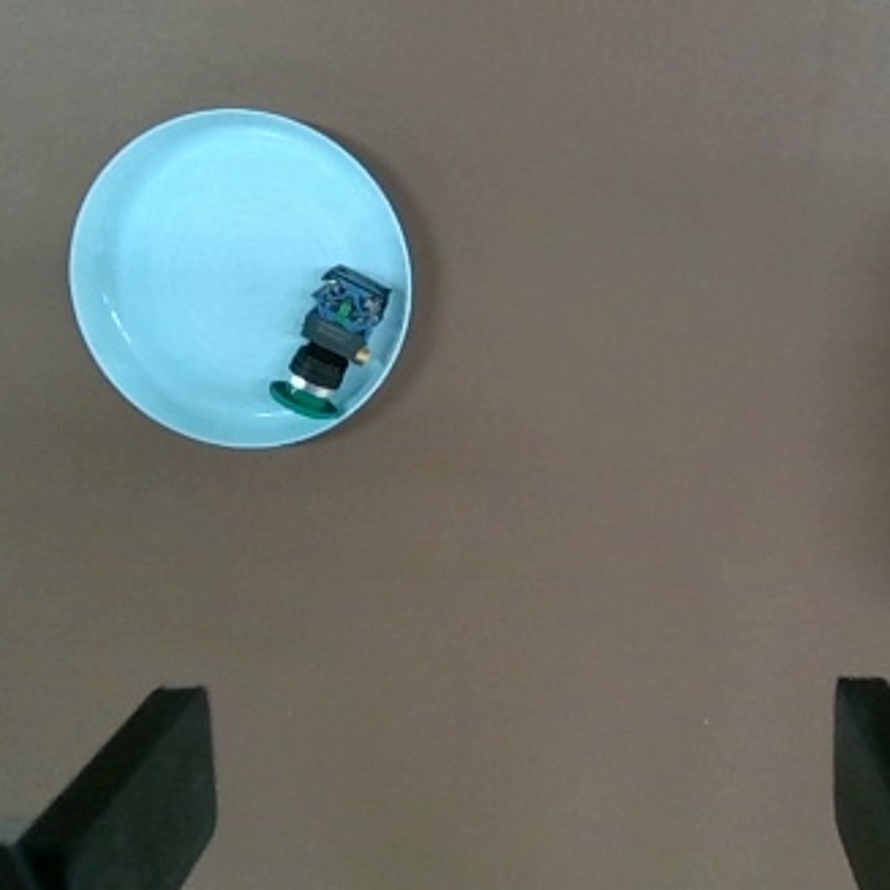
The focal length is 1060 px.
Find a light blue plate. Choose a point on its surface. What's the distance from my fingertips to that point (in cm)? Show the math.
Where the fingertips would meet: at (530, 699), depth ≈ 16.4 cm
Light blue plate: at (210, 232), depth ≈ 57.9 cm
Ahead = object depth − fingertip depth = 57.9 − 16.4 = 41.5 cm
Right of the fingertips ≈ -20.2 cm
Down from the fingertips ≈ -10.0 cm
Distance = √(ahead² + right² + down²) = √(41.5² + (-20.2)² + (-10.0)²) = 47.2 cm
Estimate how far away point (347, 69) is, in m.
0.565
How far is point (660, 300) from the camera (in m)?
0.585
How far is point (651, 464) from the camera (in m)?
0.601
